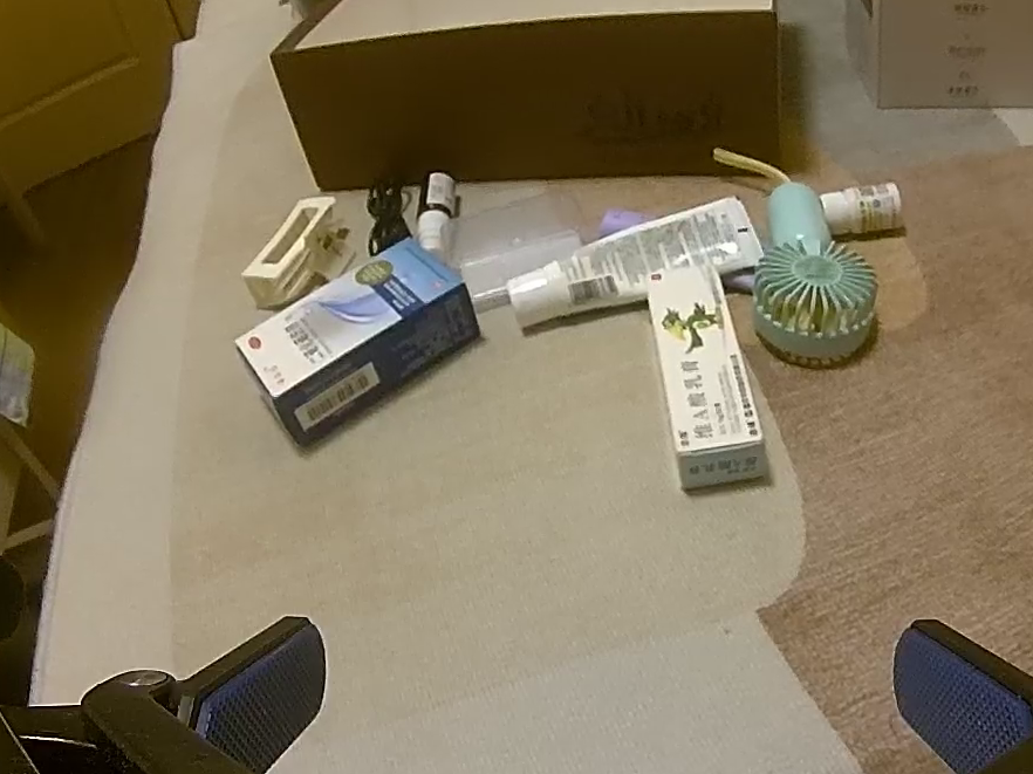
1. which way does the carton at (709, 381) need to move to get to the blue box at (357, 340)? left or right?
left
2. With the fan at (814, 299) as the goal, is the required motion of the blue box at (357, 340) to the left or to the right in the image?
right
